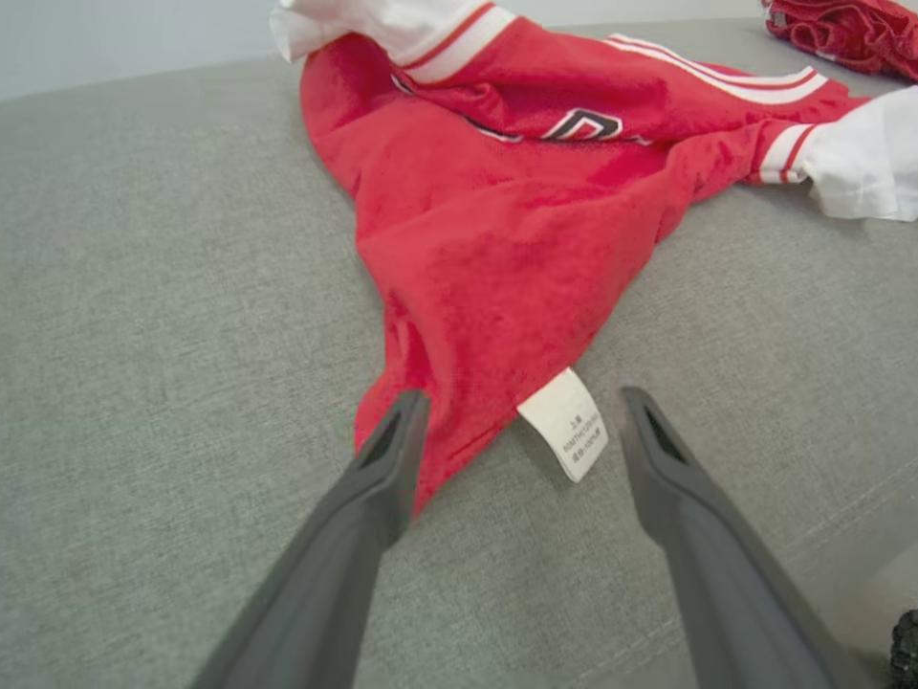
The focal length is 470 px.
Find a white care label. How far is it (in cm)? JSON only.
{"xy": [565, 423], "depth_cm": 15.5}
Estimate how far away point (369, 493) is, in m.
0.076
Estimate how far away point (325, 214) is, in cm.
20.7
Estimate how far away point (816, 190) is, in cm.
25.5
